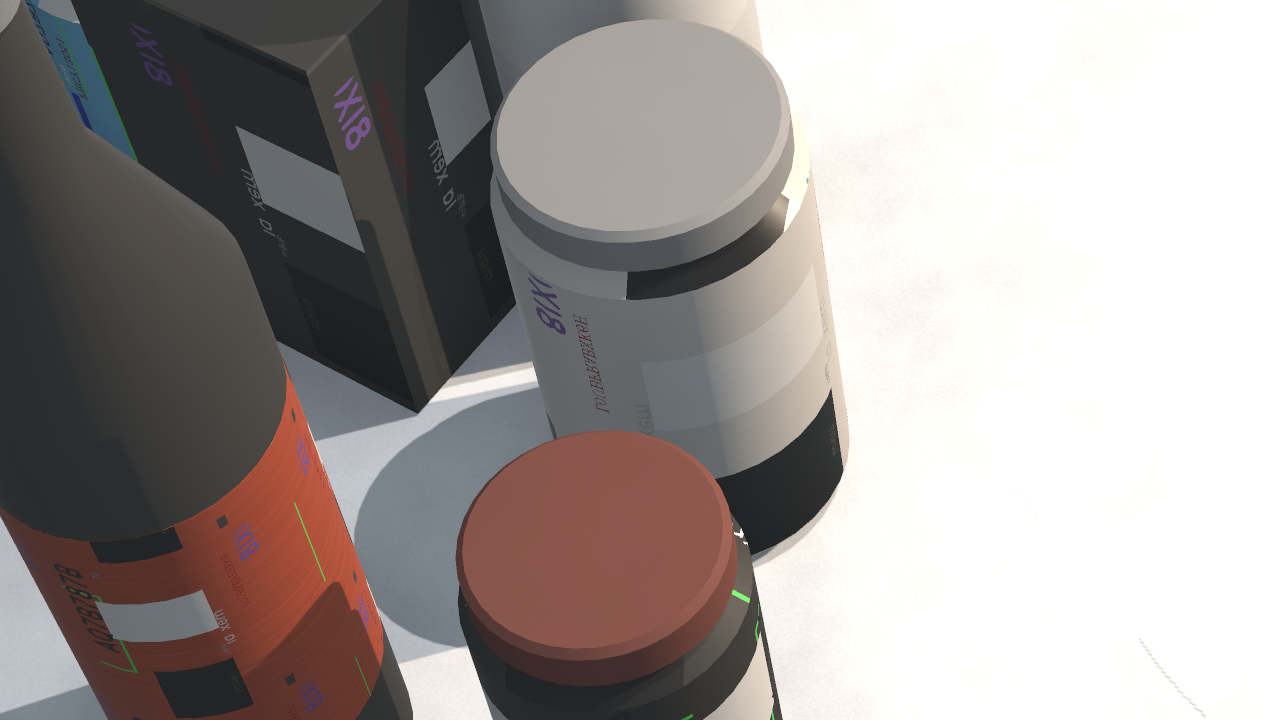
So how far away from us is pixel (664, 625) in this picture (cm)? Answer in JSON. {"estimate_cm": 68.3}
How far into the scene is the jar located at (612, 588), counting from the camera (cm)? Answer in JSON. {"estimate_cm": 69.1}
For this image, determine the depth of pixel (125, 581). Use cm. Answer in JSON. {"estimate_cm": 69.3}
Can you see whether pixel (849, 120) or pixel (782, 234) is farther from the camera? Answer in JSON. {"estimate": "pixel (849, 120)"}
